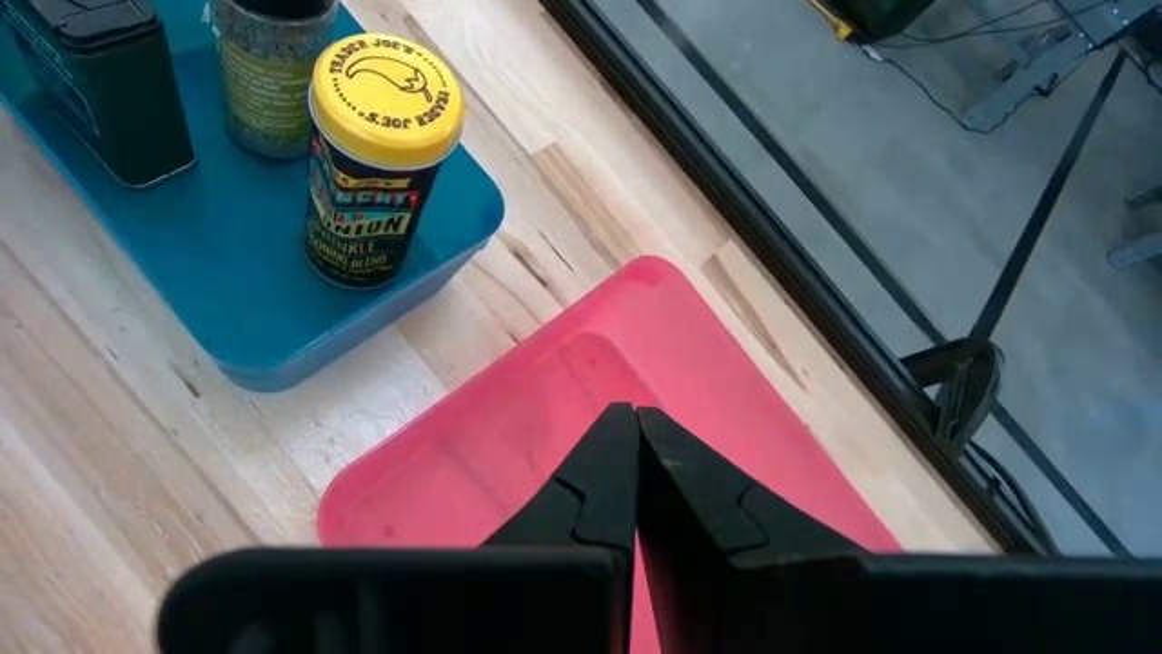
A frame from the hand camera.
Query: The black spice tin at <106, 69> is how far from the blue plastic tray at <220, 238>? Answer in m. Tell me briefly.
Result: Approximately 0.079 m.
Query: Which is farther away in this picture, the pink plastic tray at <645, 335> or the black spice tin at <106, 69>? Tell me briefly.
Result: The pink plastic tray, by depth.
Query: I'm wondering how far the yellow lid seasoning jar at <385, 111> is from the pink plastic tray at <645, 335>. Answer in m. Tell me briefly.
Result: About 0.176 m.
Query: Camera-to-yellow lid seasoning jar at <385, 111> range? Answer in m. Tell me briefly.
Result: Somewhere near 0.189 m.
